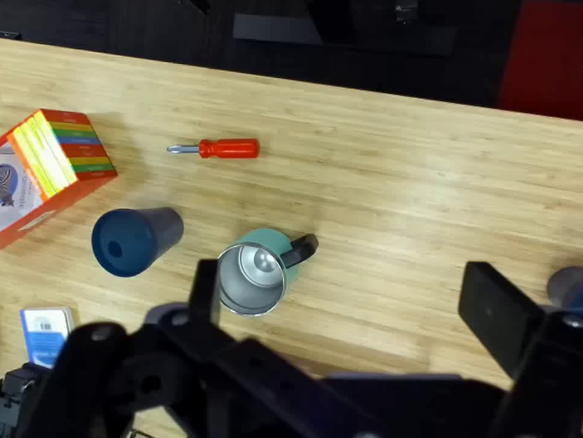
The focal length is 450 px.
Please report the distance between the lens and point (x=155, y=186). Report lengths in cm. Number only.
64.6
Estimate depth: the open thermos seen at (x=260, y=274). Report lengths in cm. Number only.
58.5
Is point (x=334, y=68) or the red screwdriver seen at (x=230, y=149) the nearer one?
red screwdriver seen at (x=230, y=149)
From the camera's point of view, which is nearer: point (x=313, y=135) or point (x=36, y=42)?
point (x=313, y=135)
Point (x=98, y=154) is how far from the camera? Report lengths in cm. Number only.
63.8
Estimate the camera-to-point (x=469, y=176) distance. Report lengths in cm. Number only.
56.3
